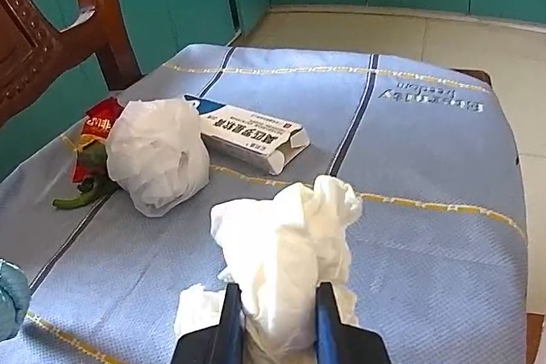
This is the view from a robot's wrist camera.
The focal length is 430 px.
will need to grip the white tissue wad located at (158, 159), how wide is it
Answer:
about 6.9 centimeters
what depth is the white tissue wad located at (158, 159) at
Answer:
about 26.7 centimeters
